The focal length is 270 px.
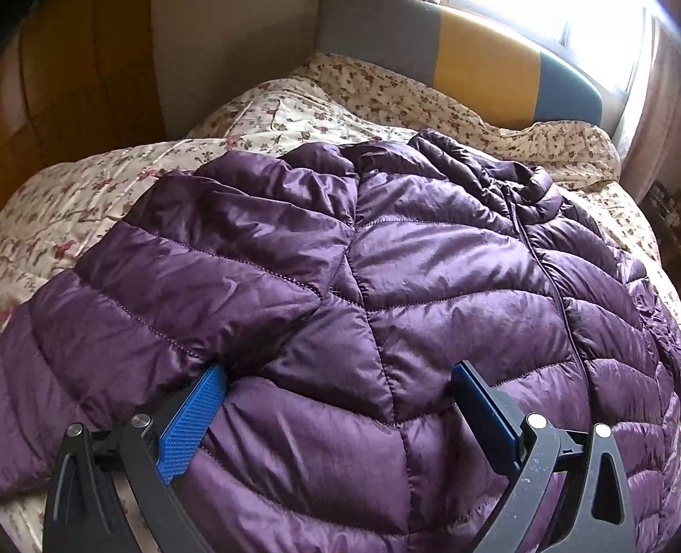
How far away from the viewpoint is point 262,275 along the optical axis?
0.392 feet

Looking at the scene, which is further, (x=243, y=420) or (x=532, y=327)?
(x=532, y=327)

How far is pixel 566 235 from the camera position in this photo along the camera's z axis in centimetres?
20.7

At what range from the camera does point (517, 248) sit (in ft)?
0.602

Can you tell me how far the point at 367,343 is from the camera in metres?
0.111

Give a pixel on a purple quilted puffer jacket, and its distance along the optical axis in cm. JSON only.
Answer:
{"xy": [384, 274], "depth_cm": 13.5}

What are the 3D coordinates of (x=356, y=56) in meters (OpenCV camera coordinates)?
(0.048, -0.680, 0.646)

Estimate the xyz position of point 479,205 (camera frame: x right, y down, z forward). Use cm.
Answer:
(11.6, -6.0, 20.3)

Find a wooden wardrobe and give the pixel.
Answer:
(72, 79)

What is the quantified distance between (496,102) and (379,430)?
3.191 ft

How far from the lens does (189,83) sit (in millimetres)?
979

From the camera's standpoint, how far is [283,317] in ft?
0.358

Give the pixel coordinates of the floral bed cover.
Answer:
[55,212]

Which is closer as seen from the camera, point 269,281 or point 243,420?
point 243,420

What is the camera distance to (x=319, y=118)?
479 mm

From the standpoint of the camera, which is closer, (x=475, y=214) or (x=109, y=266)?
(x=109, y=266)

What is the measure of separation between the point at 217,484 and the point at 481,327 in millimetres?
137

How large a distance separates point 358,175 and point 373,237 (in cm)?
7.0

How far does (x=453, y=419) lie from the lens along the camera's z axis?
96 millimetres

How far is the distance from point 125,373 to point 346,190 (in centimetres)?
15.8
